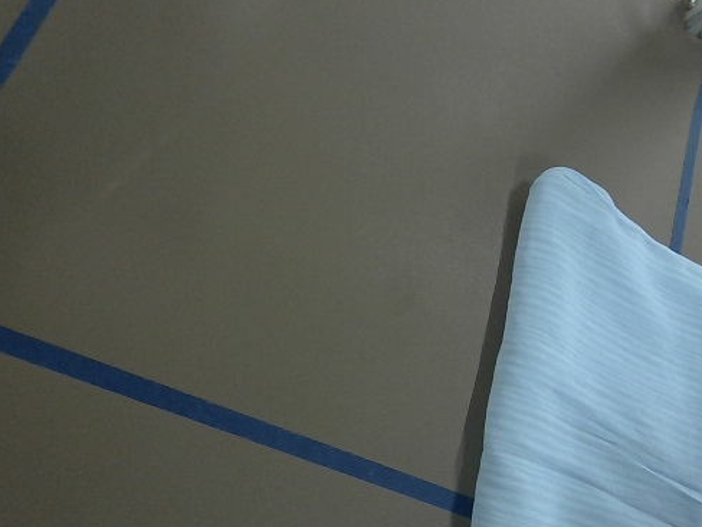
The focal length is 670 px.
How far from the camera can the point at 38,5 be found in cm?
32.4

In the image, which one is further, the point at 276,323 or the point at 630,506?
the point at 630,506

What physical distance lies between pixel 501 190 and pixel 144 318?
216 millimetres

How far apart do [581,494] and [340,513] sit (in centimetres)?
14.0

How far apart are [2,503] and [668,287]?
15.12 inches

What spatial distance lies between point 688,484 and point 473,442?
0.149 m

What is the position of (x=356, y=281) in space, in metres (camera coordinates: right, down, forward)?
(0.003, 0.009, 0.353)

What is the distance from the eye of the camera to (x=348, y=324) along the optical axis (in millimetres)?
346

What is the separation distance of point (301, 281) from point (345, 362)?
0.047 m

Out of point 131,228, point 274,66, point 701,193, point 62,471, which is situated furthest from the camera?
point 701,193

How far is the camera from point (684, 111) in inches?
18.53

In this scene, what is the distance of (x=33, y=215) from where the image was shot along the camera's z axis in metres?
0.305

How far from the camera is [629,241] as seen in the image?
0.414 m

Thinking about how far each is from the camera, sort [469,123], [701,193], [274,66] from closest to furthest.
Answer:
[274,66]
[469,123]
[701,193]

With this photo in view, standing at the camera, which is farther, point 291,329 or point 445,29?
point 445,29

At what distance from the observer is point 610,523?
1.221 feet

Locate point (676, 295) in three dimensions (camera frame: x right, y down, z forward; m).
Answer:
(0.212, 0.021, 0.425)

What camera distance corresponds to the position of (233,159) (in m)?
0.343

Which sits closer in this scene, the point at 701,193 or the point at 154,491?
the point at 154,491

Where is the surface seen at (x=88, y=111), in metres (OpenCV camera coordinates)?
(-0.124, -0.072, 0.322)

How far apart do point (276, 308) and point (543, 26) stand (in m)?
0.266

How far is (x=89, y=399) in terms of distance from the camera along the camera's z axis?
0.976 ft

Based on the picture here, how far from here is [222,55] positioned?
35.2 cm
